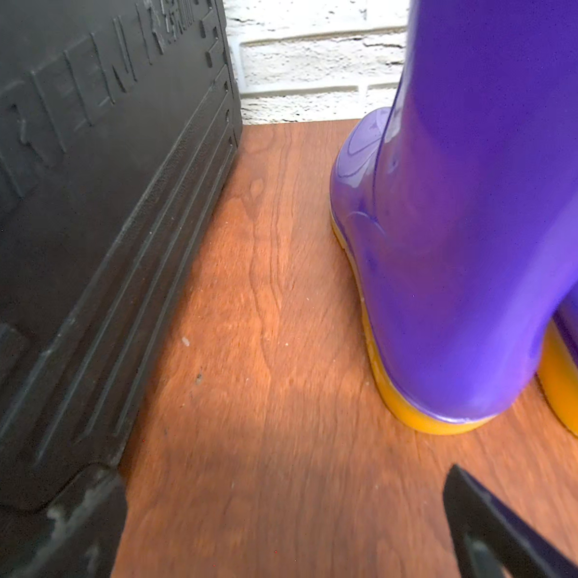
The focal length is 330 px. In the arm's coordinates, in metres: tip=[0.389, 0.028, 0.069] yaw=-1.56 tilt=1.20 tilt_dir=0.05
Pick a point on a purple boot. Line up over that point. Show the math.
Purple boot: pixel (562, 109)
Where the gripper would land: (301, 519)
Error right in the image ≈ 0.048 m
Error up in the image ≈ 0.023 m
Image right, in the arm's axes = (cos(yaw), sin(yaw)) = (cos(-1.56), sin(-1.56)) = (0.011, -1.000)
Image up, in the arm's axes = (-sin(yaw), cos(yaw)) = (1.000, 0.011)
Move = error right × image right + error up × image up = 0.048 × (0.011, -1.000) + 0.023 × (1.000, 0.011) = (0.024, -0.048) m
New position = tip + move = (0.389, 0.028) + (0.024, -0.048) = (0.413, -0.020) m
Distance to move = √(0.024² + (-0.048)²) = 0.054 m
Lined up to begin with (within 0.02 m)? 0.054 ≥ 0.02, so no
